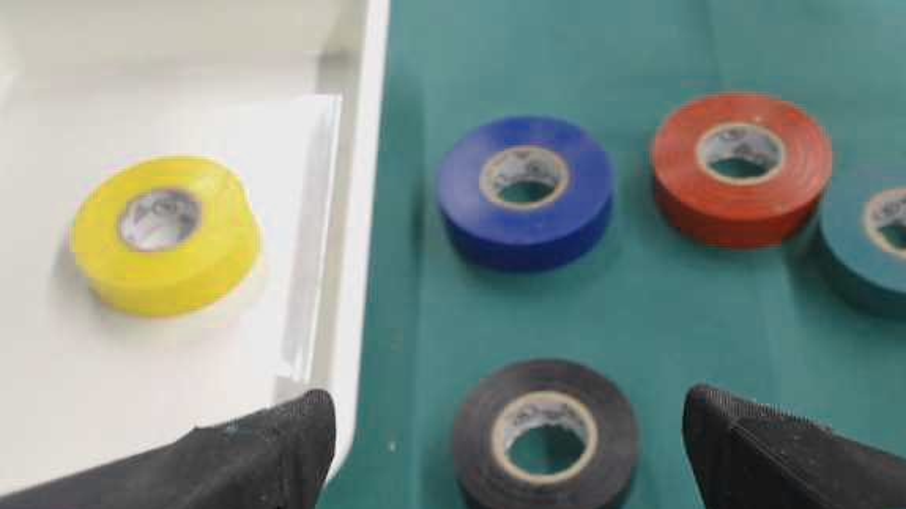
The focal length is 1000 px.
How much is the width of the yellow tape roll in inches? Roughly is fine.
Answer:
About 3 inches
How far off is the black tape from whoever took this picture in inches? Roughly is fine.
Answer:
About 13 inches
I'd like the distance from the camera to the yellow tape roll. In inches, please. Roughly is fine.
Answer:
About 17 inches
